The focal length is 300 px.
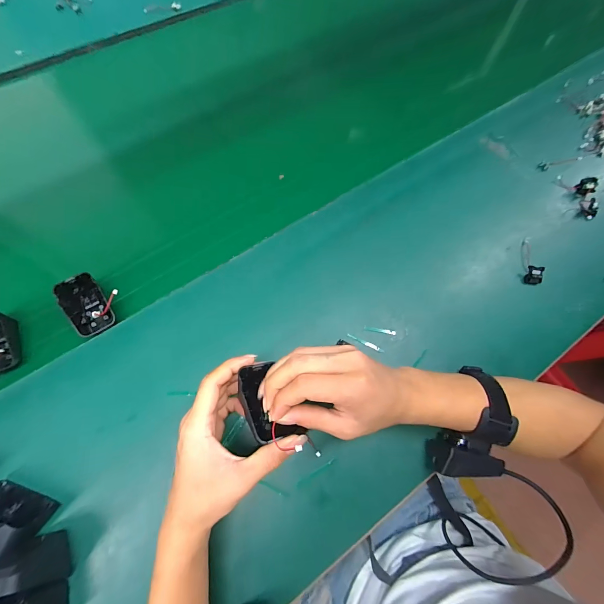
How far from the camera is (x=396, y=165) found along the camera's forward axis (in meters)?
0.463

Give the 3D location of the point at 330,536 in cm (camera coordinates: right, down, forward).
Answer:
(3.0, 24.2, 31.1)

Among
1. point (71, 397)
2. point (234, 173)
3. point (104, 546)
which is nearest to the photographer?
point (104, 546)

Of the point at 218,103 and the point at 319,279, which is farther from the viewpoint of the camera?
the point at 218,103

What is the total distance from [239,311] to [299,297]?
0.263 ft

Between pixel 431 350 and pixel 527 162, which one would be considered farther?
pixel 527 162

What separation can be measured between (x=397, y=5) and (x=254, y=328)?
0.718 meters

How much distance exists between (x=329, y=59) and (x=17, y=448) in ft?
2.453

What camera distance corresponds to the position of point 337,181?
45.4cm

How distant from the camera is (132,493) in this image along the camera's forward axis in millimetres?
320

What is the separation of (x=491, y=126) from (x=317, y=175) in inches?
12.47

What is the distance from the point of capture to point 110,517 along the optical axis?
1.023 feet

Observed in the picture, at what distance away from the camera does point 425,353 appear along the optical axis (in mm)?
366

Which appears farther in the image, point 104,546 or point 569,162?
point 569,162

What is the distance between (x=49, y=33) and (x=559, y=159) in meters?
0.932

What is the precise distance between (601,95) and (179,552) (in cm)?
88.7

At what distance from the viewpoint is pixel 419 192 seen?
0.453m

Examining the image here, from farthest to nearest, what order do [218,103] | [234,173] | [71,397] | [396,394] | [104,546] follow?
1. [218,103]
2. [234,173]
3. [71,397]
4. [104,546]
5. [396,394]

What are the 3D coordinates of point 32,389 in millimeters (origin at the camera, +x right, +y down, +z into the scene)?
(-315, 103, 352)

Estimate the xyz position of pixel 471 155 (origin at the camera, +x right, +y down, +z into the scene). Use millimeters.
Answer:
(267, -231, 476)

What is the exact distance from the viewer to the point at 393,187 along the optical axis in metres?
0.451

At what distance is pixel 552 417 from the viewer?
30.2 centimetres

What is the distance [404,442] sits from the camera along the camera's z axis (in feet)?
1.112
